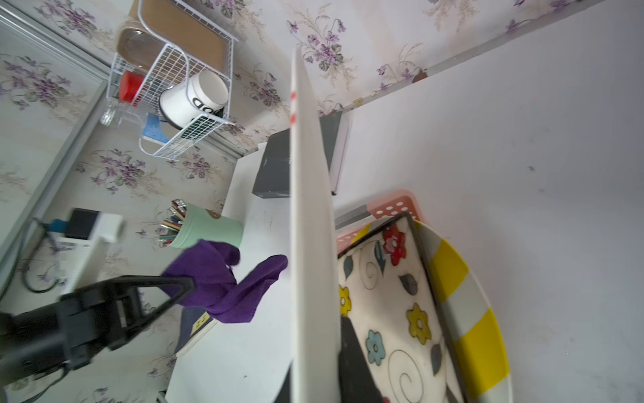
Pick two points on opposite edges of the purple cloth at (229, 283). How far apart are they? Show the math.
Physical size ≈ 12.3 cm
Edges: (165, 270), (265, 291)
Apparent size = √((265 − 165)² + (291 − 270)²) = 102 px
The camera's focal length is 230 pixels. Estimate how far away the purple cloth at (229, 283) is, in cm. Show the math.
Depth = focal length × physical size / apparent size = 230 × 12.3 / 102 = 27.7 cm
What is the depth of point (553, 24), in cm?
32.7
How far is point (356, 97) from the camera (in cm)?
56.4
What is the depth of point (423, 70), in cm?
47.0
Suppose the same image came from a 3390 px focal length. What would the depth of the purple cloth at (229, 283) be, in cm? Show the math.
Depth = focal length × physical size / apparent size = 3390 × 12.3 / 102 = 408.8 cm
